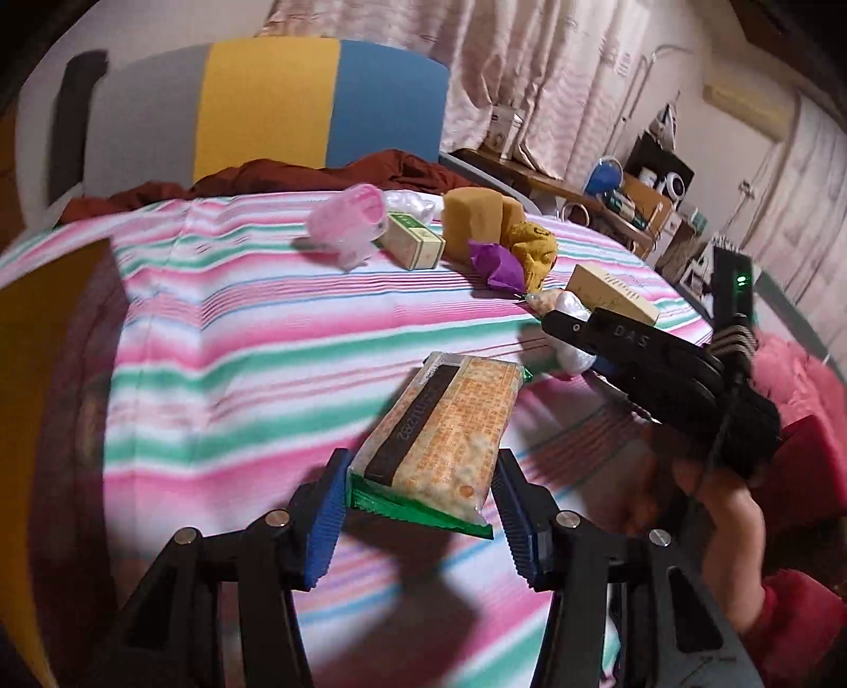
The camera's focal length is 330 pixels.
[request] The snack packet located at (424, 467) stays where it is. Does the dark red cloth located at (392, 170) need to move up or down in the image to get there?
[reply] down
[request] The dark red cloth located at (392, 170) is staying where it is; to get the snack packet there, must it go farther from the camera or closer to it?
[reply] farther
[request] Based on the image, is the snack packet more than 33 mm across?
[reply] yes
